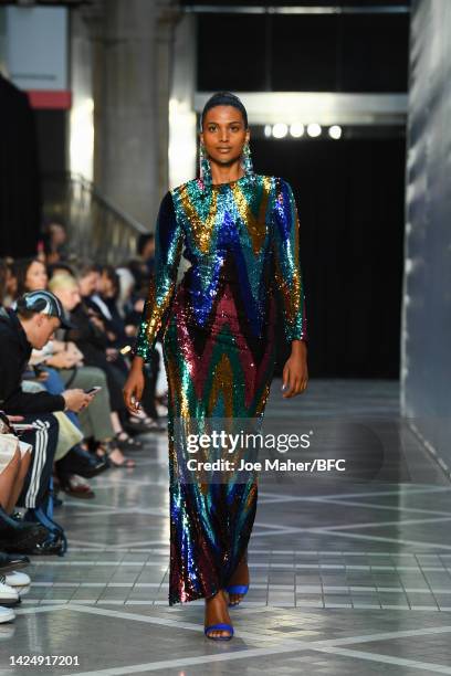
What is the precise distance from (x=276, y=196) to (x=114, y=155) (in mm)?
16733

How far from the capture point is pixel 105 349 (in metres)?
12.4

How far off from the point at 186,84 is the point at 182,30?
2.42 feet

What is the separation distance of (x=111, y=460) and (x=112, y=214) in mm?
10129

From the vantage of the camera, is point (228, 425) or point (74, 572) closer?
point (228, 425)

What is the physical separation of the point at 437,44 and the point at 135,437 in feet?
13.4

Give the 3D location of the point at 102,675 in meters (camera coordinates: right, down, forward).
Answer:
(-0.38, 1.03, 5.15)

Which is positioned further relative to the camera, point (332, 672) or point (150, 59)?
point (150, 59)

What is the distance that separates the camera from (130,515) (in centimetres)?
922

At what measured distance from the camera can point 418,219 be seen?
574 inches

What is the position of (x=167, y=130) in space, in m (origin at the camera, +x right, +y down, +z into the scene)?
(-0.78, -2.80, 22.72)

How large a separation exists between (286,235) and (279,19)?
1765 cm

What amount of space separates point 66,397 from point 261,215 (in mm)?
2088

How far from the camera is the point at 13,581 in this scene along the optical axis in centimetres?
660

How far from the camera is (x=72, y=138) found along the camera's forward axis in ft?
74.5

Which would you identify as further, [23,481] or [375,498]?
[375,498]

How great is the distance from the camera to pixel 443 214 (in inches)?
468

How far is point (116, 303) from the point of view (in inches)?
600

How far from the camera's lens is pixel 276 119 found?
2334cm

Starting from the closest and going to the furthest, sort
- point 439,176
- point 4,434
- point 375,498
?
point 4,434 < point 375,498 < point 439,176

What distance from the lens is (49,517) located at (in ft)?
25.6

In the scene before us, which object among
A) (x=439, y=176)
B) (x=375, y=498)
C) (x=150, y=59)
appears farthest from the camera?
(x=150, y=59)

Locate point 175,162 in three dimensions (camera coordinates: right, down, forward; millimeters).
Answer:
(-687, -2392, 22984)
